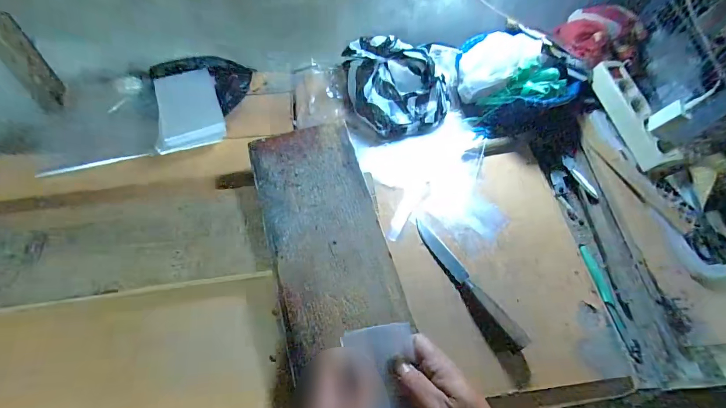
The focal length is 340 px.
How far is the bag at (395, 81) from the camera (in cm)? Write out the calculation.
Edge pixels: (346, 88), (448, 88)
Physical size ≈ 20.5 cm
Size in pixels = 448 − 346 = 102 px
Distance = focal length × physical size / size in pixels = 340 × 20.5 / 102 = 68.3 cm
